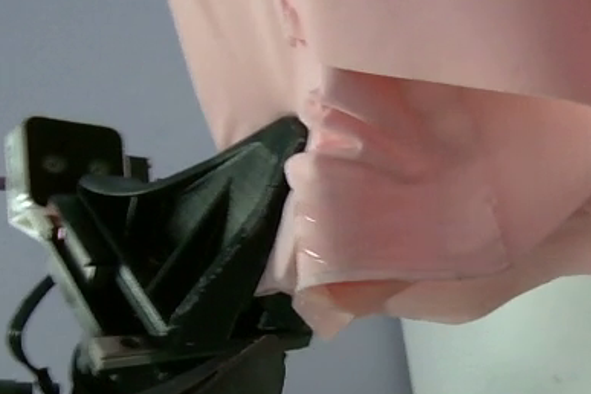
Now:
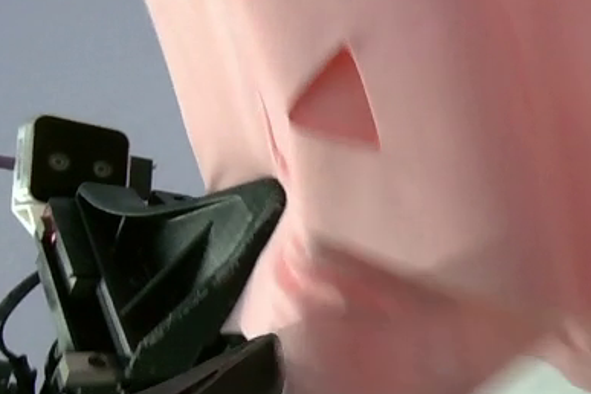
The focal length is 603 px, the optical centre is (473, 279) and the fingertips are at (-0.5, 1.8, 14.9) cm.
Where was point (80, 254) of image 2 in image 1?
[93, 243]
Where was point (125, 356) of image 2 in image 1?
[158, 333]
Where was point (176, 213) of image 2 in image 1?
[190, 178]
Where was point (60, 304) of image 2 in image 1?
[81, 296]
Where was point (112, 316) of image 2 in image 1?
[137, 297]
